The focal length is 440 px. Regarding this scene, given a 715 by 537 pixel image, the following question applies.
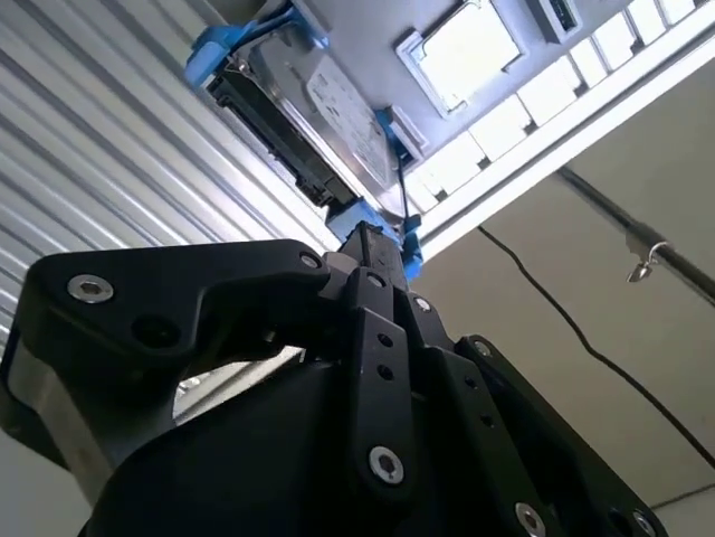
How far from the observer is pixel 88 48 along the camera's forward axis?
28.3 cm

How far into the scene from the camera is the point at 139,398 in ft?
0.220

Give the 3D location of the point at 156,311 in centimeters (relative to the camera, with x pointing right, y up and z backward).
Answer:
(-3.3, -0.6, -7.2)

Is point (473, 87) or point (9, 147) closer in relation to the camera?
point (473, 87)

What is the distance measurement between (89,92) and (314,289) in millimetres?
289

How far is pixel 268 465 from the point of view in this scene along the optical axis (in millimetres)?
62

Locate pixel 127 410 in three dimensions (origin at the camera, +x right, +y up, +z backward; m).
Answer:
(-0.035, -0.021, -0.066)

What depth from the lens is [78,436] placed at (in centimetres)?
6.3

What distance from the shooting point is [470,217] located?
0.351 meters

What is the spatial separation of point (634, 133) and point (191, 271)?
1.266m

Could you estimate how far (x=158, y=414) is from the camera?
0.068 m

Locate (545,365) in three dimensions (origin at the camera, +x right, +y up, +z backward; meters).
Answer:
(0.654, -0.323, -1.530)

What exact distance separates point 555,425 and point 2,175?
401 mm

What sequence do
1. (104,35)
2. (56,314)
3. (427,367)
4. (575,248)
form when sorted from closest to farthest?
(56,314), (427,367), (104,35), (575,248)

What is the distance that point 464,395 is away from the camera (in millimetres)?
84

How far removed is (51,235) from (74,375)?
0.360 m

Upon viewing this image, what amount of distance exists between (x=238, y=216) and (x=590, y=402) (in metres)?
1.660

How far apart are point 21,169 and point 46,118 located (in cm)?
4.9

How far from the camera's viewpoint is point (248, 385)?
0.452m

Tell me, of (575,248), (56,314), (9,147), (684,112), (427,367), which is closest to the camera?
(56,314)

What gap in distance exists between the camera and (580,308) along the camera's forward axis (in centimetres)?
137.9

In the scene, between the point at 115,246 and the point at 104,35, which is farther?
the point at 115,246

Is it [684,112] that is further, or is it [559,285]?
[559,285]
